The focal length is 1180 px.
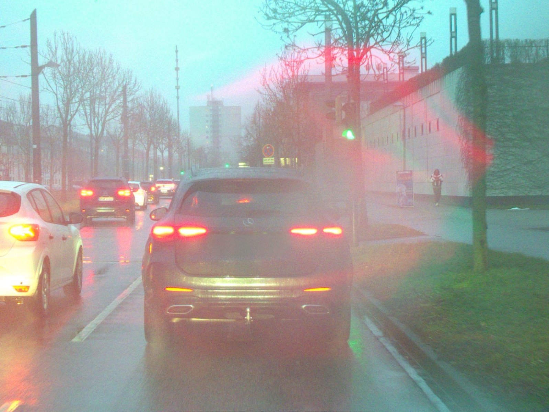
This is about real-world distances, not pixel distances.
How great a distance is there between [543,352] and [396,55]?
18.8 metres

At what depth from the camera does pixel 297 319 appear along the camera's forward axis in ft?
31.4

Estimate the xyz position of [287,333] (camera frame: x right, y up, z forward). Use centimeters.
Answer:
(10, -103, 954)

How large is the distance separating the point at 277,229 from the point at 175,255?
85 cm

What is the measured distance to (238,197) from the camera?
9575mm

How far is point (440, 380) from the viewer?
9.38m

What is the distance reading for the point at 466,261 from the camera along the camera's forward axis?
60.2 feet

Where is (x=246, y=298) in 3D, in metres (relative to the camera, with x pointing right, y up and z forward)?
(-0.23, -0.74, 9.56)

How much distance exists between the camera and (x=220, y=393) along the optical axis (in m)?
9.43

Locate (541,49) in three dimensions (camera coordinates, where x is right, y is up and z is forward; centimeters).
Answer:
(1104, 641, 4867)

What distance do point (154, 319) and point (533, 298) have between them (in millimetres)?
4960

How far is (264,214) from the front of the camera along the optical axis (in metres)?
9.59

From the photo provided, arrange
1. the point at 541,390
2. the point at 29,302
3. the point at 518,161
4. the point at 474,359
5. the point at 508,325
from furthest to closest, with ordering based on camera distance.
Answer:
the point at 518,161 > the point at 29,302 > the point at 508,325 > the point at 474,359 > the point at 541,390

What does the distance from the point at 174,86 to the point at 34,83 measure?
143 feet

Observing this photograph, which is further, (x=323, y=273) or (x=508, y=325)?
(x=508, y=325)

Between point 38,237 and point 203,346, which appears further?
point 38,237

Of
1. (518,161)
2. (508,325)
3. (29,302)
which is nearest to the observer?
(508,325)

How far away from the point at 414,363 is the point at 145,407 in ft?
7.17

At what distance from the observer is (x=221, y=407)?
30.9 feet

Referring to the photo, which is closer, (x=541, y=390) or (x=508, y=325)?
(x=541, y=390)

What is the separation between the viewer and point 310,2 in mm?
28730

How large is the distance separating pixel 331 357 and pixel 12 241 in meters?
3.95

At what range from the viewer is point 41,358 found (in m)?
11.8
